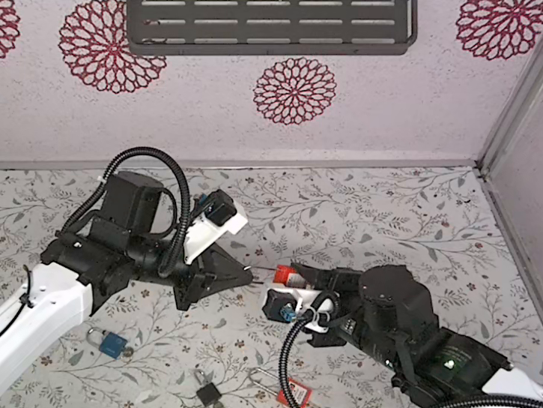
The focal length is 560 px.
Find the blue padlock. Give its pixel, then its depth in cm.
(113, 345), 95.7 cm
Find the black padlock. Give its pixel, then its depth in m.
(209, 392), 0.907 m
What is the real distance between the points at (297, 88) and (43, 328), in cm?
79.8
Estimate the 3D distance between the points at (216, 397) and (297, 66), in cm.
64.4
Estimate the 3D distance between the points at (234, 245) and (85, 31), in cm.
49.3
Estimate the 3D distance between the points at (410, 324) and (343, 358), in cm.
41.0
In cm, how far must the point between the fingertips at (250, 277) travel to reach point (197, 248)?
10.6
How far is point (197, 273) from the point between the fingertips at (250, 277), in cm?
10.9
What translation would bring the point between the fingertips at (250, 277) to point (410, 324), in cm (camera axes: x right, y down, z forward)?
14.6, 2.8, -17.7
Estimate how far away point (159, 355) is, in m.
0.953
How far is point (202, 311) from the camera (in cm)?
100.9
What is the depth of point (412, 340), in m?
0.572
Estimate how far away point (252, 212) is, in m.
1.160
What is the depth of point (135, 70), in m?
1.100
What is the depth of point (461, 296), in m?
1.031
